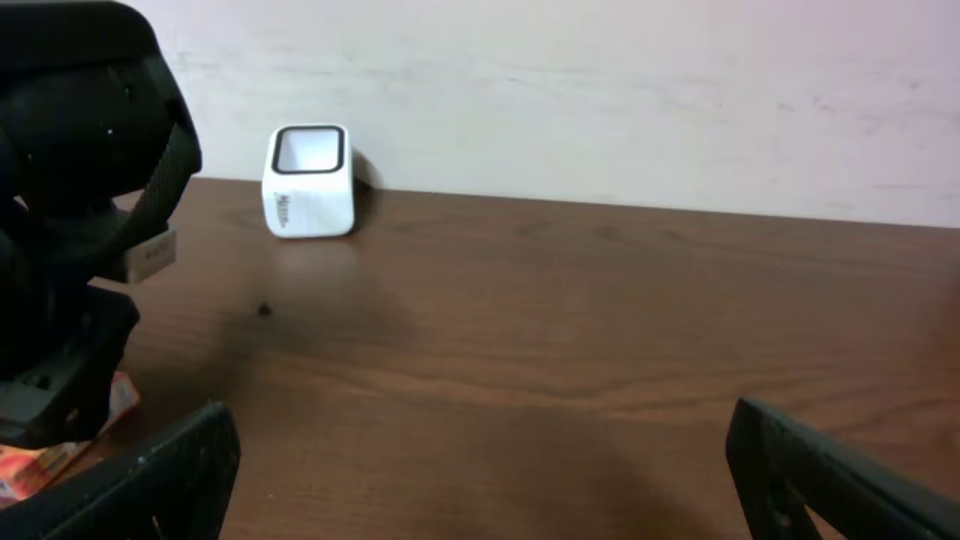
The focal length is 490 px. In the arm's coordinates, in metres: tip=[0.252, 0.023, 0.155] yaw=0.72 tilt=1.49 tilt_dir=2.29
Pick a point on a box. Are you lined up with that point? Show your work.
Box: at (32, 467)
Spot straight below the gripper: below the image
Offset right in the image ≈ -0.227 m
Offset up in the image ≈ 0.097 m
Image right, in the arm's axes = (cos(yaw), sin(yaw)) = (cos(0.72), sin(0.72)) = (0.752, 0.659)
Image up, in the arm's axes = (-sin(yaw), cos(yaw)) = (-0.659, 0.752)
Move = offset right · image right + offset up · image up = -0.227 · (0.752, 0.659) + 0.097 · (-0.659, 0.752) = (-0.235, -0.077) m
Goal = tip + move = (0.252, 0.023) + (-0.235, -0.077) = (0.017, -0.054) m
Distance to move = √((-0.235)² + (-0.077)²) = 0.247 m
Lined up (within 0.02 m)? 0.247 ≥ 0.02, so no
